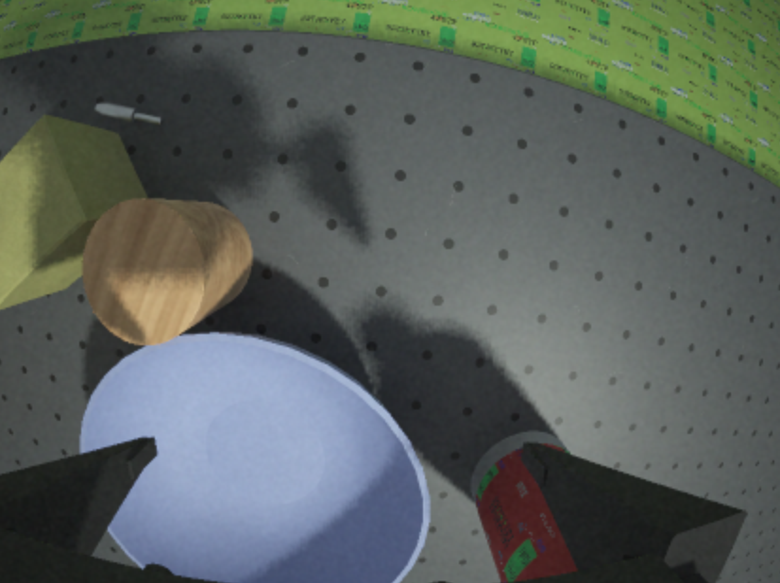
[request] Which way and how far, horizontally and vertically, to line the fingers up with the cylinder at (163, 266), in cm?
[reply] 6.5 cm left, 5.2 cm up.
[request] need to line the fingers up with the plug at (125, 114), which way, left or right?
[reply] Left.
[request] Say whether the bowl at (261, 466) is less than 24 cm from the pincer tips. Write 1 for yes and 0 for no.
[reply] 1
